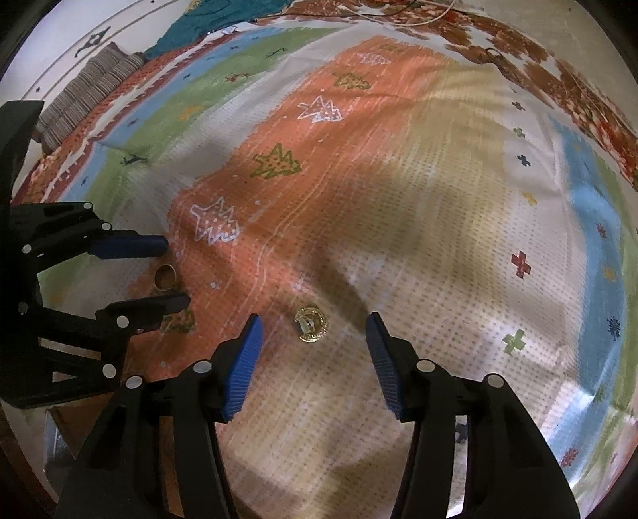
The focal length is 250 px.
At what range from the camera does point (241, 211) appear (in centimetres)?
14.5

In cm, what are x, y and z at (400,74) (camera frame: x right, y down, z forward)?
(9.2, -21.1, 20.7)

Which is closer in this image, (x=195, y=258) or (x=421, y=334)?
(x=421, y=334)

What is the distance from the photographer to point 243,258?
136mm

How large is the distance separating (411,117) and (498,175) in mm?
90

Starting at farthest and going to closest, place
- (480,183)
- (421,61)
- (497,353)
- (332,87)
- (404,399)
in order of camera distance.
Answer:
(421,61)
(332,87)
(480,183)
(497,353)
(404,399)

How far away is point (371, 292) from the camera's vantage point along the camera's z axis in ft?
0.403

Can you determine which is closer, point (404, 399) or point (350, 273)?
point (404, 399)

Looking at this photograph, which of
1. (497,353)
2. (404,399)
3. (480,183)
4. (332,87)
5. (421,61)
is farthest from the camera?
(421,61)

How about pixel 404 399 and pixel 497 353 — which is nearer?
pixel 404 399

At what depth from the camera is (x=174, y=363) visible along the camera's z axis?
0.121 meters

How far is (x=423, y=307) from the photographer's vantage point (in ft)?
0.380

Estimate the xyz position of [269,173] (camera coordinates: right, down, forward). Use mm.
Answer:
(-35, -63, 165)

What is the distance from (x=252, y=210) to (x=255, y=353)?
86mm

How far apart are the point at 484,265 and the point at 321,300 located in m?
0.099

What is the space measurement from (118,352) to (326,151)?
0.588 ft

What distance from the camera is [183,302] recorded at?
0.130 m

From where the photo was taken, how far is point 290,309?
0.129m

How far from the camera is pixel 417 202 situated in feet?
0.464

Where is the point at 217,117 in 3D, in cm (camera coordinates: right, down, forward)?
(-9.8, -14.1, 19.5)

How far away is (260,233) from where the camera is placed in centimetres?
13.7

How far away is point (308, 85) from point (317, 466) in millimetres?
304

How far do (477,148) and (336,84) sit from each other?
0.148 m
